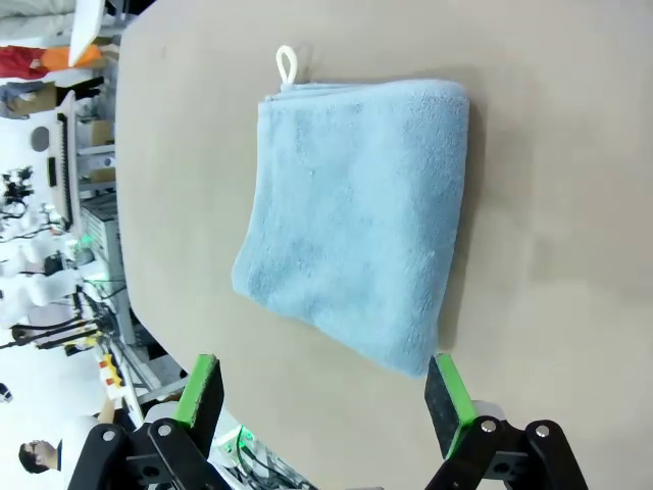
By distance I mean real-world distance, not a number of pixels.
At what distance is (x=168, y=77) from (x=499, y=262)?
1.496 feet

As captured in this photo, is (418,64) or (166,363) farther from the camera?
(166,363)

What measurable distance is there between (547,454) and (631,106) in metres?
0.158

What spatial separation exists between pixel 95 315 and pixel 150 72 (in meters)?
1.717

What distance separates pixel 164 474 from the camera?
87mm

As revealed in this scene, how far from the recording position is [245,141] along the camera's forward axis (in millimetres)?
331

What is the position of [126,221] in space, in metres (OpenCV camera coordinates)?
(-0.398, -0.062, 0.651)

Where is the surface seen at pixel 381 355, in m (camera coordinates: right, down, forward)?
(0.033, 0.064, 0.221)

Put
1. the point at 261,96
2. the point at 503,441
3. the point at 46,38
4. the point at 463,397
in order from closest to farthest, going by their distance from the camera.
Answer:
1. the point at 503,441
2. the point at 463,397
3. the point at 261,96
4. the point at 46,38

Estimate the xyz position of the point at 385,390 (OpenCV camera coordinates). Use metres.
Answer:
(0.044, 0.106, 0.270)

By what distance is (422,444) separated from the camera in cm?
25.4

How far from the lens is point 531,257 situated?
17.8 centimetres

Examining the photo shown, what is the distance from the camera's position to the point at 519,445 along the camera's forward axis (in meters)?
0.089

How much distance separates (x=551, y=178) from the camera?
0.533 feet

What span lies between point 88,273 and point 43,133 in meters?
2.370

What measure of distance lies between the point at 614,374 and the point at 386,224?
159 millimetres

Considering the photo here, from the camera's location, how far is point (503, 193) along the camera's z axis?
18.3 cm

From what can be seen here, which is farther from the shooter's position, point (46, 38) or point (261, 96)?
point (46, 38)

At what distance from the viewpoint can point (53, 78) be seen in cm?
296.0

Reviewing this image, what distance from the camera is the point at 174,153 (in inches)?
17.46

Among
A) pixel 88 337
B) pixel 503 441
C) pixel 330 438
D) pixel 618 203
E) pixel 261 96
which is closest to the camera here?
pixel 503 441

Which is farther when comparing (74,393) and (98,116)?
(98,116)

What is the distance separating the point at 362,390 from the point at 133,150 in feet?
1.781
